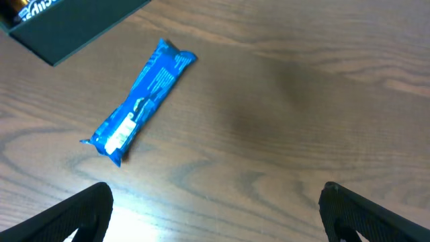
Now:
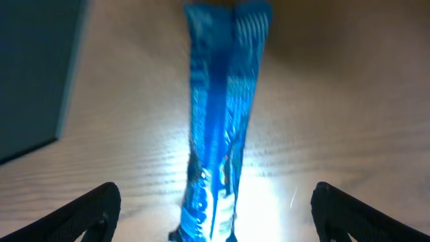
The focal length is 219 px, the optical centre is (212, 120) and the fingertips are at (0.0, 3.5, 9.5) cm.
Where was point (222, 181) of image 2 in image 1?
[134, 108]
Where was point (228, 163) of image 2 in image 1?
[142, 104]
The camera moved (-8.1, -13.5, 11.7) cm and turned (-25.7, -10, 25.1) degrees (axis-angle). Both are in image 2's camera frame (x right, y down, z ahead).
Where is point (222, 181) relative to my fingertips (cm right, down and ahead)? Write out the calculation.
Same point in image 1: (134, 108)
Lens distortion: small
With the camera's turn undone = (134, 108) rotated by (25.7, 10, -25.1) degrees = (149, 36)
Disparity in y = 36 - 181 = -145 px
Pixels from centre = 36 - 120 = -84 px
Depth = (focal length * move down - pixels from centre * move ahead) / disparity = (219 * (-13.5) - (-84) * 11.7) / (-145) = (-2956.5 - (-982.8)) / (-145) = -1973.7 / (-145) = 13.6 cm
Right of the camera = (x - centre x) * depth / focal length = (222 - 212) * 13.6 / 219 = 0.6 cm
Down from the camera = (y - centre y) * depth / focal length = (181 - 120) * 13.6 / 219 = 3.8 cm
From the fingertips = (right, down, depth) - fingertips = (0.6, 3.8, 13.6) - (0.0, 3.5, 9.5) = (0.6, 0.3, 4.1) cm
Would the fingertips close on that exact spot? no
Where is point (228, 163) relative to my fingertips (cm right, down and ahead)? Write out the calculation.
Same point in image 1: (142, 104)
Lens distortion: small
With the camera's turn undone = (142, 104) rotated by (25.7, 10, -25.1) degrees = (154, 28)
Disparity in y = 28 - 163 = -135 px
Pixels from centre = 28 - 120 = -92 px
Depth = (focal length * move down - pixels from centre * move ahead) / disparity = (219 * (-13.5) - (-92) * 11.7) / (-135) = (-2956.5 - (-1076.4)) / (-135) = -1880.1 / (-135) = 13.9 cm
Right of the camera = (x - centre x) * depth / focal length = (228 - 212) * 13.9 / 219 = 1.0 cm
Down from the camera = (y - centre y) * depth / focal length = (163 - 120) * 13.9 / 219 = 2.7 cm
From the fingertips = (right, down, depth) - fingertips = (1.0, 2.7, 13.9) - (0.0, 3.5, 9.5) = (1.0, -0.8, 4.4) cm
Would the fingertips close on that exact spot? no
